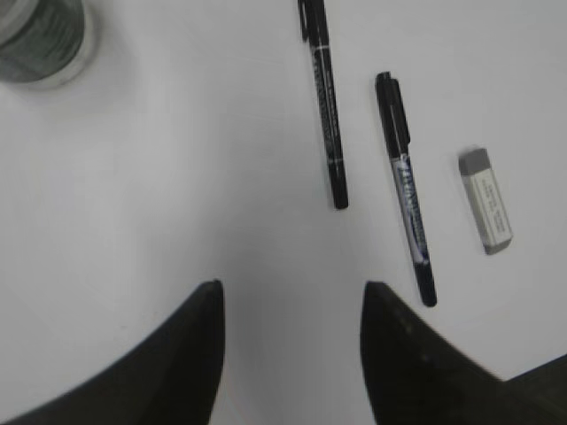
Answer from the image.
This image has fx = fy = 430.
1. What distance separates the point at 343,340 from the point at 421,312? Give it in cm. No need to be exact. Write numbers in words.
five centimetres
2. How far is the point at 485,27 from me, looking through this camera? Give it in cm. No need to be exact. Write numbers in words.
twenty-seven centimetres
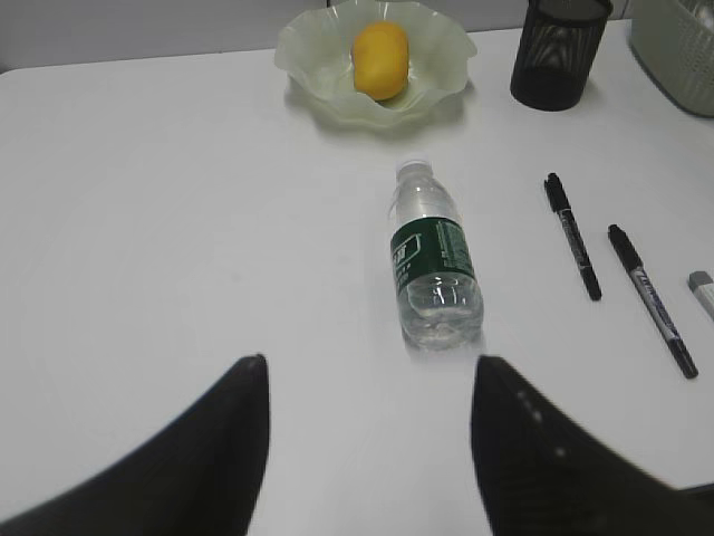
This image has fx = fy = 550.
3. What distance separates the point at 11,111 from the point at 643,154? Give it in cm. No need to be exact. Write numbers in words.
sixty-six centimetres
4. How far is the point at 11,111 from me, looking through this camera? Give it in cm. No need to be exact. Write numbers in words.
sixty centimetres
